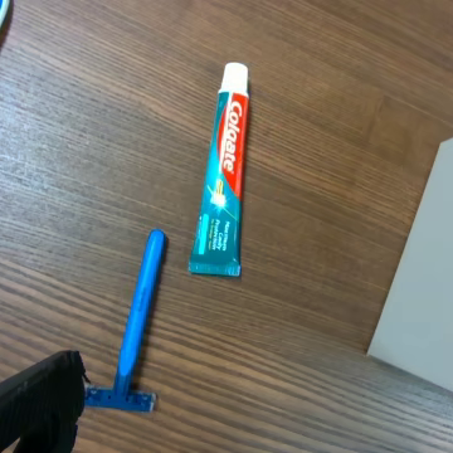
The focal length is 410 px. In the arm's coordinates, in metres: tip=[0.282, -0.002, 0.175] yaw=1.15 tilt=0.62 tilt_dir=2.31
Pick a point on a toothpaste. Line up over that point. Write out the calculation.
Toothpaste: pixel (215, 247)
Where the gripper would land: (203, 306)
Offset right in the picture: about 0.007 m
Offset up in the picture: about 0.039 m
Picture right, in the arm's axes = (cos(yaw), sin(yaw)) = (cos(1.15), sin(1.15)) = (0.408, 0.913)
Picture up, in the arm's axes = (-sin(yaw), cos(yaw)) = (-0.913, 0.408)
Move = offset right * picture right + offset up * picture up = 0.007 * (0.408, 0.913) + 0.039 * (-0.913, 0.408) = (-0.033, 0.022) m
Goal = tip + move = (0.282, -0.002) + (-0.033, 0.022) = (0.249, 0.020) m
Length of the move = sqrt((-0.033)^2 + 0.022^2) = 0.040 m
Already lined up (within 0.02 m)? 0.040 >= 0.02, so no
